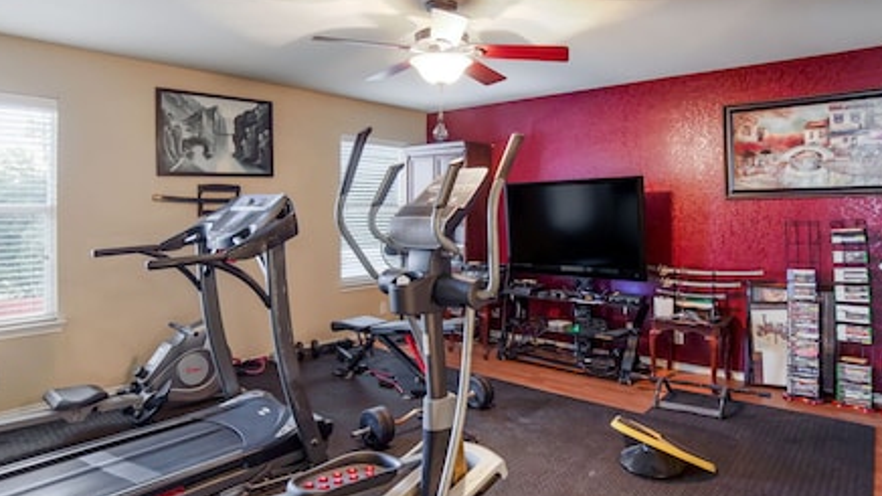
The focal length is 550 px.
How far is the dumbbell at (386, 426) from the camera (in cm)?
304.9
